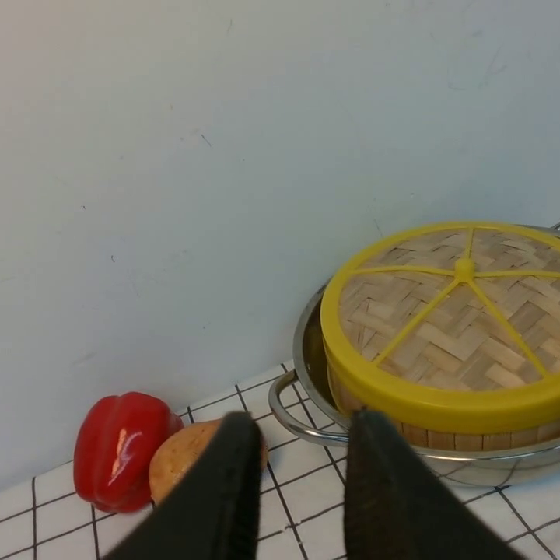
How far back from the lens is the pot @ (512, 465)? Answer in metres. 0.44
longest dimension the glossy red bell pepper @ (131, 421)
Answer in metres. 0.09
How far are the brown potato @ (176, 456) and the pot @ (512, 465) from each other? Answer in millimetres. 230
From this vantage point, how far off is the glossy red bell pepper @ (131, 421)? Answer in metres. 0.53
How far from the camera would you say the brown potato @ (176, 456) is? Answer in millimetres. 507
